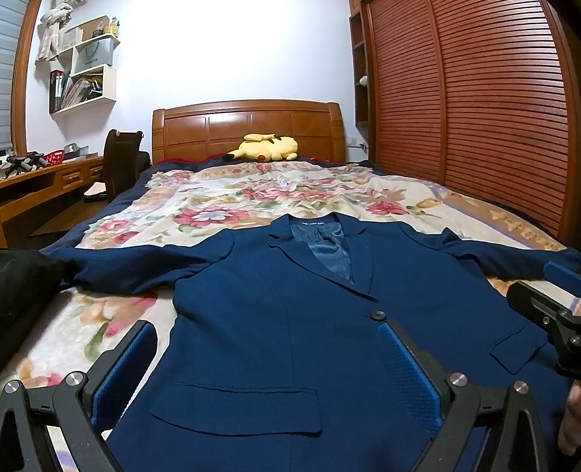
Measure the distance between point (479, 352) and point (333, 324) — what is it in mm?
167

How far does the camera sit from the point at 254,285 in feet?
1.075

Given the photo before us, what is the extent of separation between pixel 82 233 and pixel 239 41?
5.981ft

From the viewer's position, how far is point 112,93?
1.428 m

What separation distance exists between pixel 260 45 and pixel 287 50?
21.7 centimetres

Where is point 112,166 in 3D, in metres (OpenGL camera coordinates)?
(-0.844, 0.352, -1.028)

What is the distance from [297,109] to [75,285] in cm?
184.2

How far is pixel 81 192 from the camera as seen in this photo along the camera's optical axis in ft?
4.261

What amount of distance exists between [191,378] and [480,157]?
114.1 cm

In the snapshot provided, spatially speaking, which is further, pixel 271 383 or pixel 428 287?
pixel 428 287

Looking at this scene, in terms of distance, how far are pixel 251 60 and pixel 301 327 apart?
79.82 inches

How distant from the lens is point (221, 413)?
0.154 m

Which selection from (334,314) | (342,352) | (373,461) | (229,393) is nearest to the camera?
(373,461)

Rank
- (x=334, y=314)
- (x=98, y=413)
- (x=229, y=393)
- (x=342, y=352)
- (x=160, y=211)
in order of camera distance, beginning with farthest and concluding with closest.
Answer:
(x=160, y=211), (x=334, y=314), (x=342, y=352), (x=229, y=393), (x=98, y=413)

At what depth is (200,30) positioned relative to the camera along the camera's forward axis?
148.9 centimetres

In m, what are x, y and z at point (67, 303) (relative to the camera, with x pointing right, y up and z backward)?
(-0.330, -0.097, -0.278)

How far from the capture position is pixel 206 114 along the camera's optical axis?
1.678m

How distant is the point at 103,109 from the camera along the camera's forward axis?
4.917 feet

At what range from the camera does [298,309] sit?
0.290 meters

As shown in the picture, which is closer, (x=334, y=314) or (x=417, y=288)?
(x=334, y=314)

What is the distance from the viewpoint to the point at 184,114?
1.648 m

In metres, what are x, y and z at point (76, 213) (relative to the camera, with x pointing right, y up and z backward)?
(-1.129, 0.142, -1.057)

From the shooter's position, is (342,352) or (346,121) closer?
(342,352)
